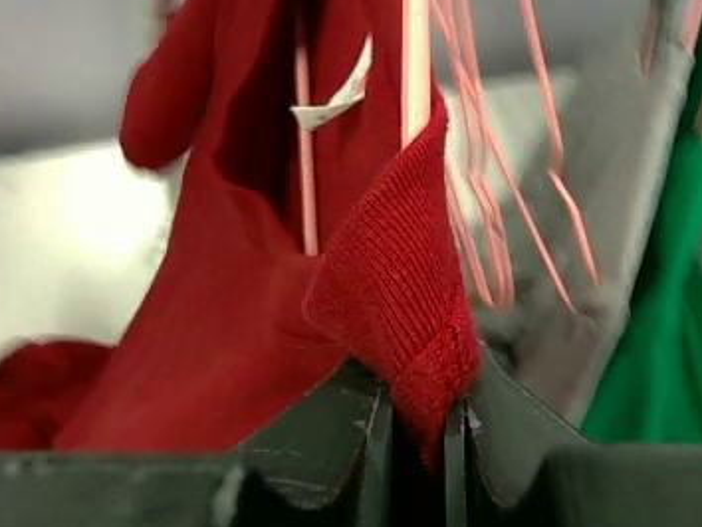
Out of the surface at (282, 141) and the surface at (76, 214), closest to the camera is the surface at (282, 141).
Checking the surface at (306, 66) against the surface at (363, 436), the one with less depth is the surface at (363, 436).
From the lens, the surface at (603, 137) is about 52 centimeters away.
